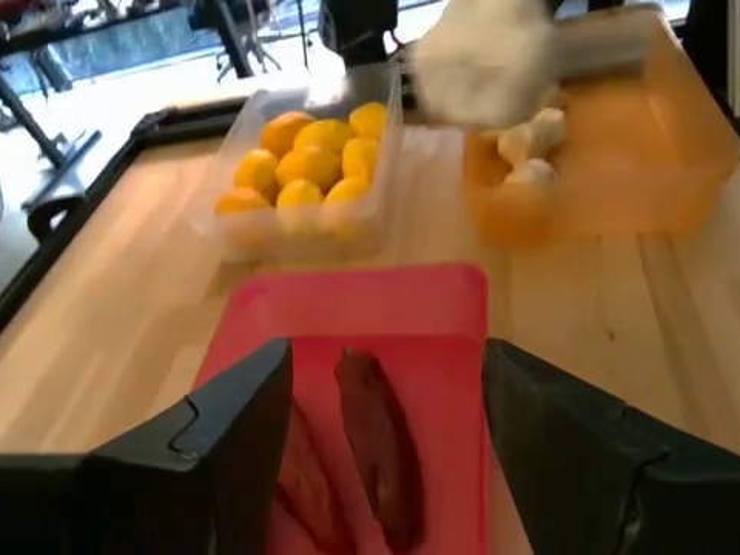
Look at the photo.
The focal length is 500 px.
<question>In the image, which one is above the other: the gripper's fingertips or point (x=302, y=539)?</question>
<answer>the gripper's fingertips</answer>
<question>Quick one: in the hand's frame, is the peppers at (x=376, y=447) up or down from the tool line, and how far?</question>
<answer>down: 5.5 inches</answer>
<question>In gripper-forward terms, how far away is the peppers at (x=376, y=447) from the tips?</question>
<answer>5.9 inches</answer>
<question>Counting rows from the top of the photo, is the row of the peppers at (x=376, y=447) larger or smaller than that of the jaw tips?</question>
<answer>larger</answer>
